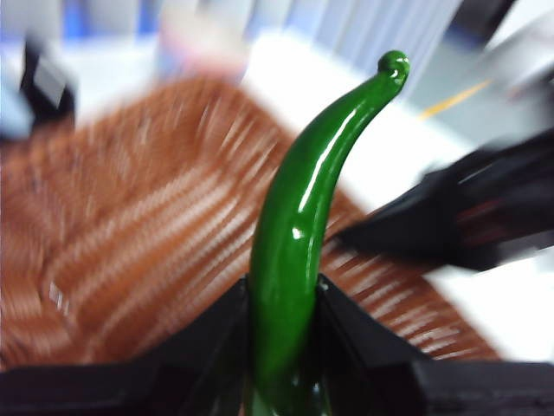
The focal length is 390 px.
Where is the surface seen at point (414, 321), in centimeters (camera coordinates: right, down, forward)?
(9.4, 8.1, 28.3)

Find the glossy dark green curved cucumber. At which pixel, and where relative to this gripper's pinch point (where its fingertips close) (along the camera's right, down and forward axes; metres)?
(299, 226), offset (0.004, -0.022, -0.025)

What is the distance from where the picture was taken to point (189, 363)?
78mm

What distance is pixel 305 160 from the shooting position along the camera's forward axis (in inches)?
4.44

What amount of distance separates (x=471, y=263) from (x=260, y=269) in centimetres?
13.5

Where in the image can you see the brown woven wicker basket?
(147, 259)

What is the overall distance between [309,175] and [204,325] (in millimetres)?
49

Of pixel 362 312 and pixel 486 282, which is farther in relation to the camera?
pixel 486 282

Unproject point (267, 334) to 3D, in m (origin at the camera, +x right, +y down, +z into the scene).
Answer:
(-0.004, 0.034, 0.106)

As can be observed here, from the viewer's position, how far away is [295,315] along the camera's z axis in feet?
0.35

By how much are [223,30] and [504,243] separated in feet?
1.78

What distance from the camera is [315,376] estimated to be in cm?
11.0

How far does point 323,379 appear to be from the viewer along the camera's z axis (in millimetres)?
114

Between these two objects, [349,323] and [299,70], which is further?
[299,70]

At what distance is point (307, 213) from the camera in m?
0.11

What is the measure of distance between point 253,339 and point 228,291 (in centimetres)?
1.6

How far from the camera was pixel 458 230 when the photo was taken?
0.20 m

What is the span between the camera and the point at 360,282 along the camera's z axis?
289 millimetres

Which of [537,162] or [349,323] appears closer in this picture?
[349,323]
